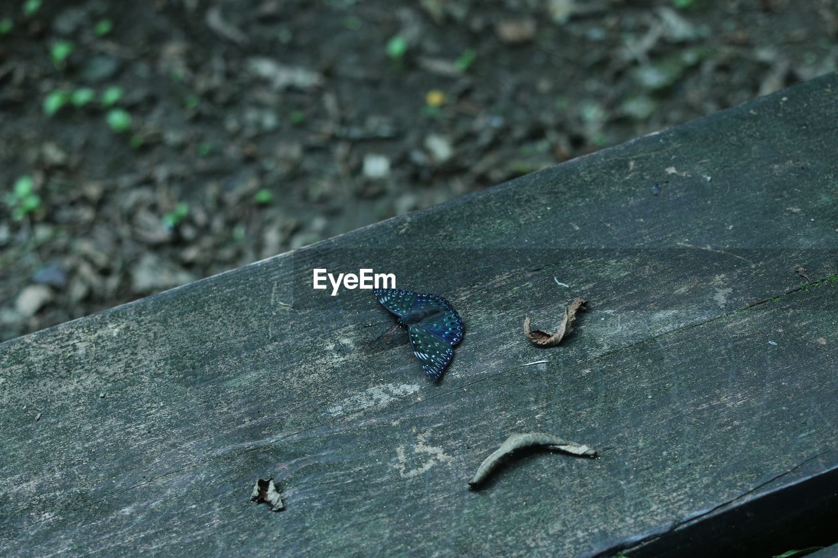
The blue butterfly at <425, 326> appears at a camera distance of 50.2 centimeters.
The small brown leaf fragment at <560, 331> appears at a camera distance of 51.4 centimeters.
